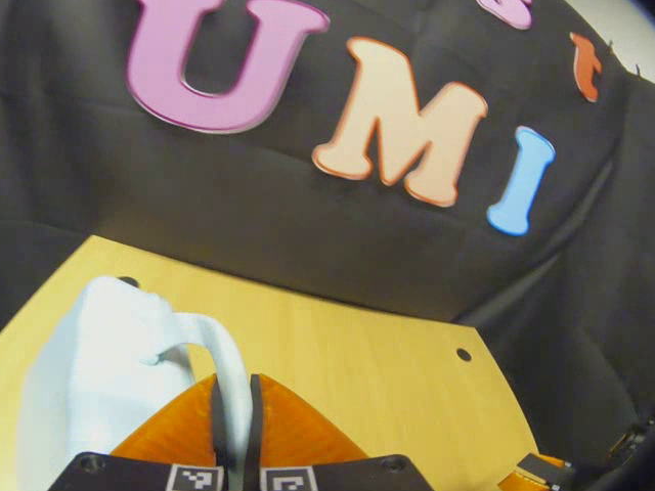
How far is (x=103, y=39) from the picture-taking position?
14.78 inches

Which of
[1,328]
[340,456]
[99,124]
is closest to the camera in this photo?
[340,456]

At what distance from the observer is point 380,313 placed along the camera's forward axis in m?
0.819

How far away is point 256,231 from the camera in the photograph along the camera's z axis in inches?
25.52

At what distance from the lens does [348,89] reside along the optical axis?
20.72 inches

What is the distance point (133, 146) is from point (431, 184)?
0.598 metres

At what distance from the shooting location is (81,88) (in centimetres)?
41.6

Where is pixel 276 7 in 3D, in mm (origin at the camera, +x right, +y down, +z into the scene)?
(-52, -461, 417)

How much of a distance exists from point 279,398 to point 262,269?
23.56 inches

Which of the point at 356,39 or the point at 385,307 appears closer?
the point at 356,39

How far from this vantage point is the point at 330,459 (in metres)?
0.076

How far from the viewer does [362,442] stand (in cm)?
44.2

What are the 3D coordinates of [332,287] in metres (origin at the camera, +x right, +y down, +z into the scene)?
(0.013, 0.111, 0.751)

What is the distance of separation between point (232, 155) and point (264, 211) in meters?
0.138

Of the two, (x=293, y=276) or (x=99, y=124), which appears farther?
(x=293, y=276)

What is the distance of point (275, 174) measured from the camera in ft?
1.934

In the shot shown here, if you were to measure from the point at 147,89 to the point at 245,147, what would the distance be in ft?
0.721

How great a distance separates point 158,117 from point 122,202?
219 millimetres

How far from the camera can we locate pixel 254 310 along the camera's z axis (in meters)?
0.641

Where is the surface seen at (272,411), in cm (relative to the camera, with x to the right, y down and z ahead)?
(-1.6, 6.9, 10.4)

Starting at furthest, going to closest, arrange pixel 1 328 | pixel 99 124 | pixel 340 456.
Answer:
pixel 1 328 > pixel 99 124 > pixel 340 456

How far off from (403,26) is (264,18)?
0.861 feet

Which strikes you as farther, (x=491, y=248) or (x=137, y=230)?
(x=491, y=248)
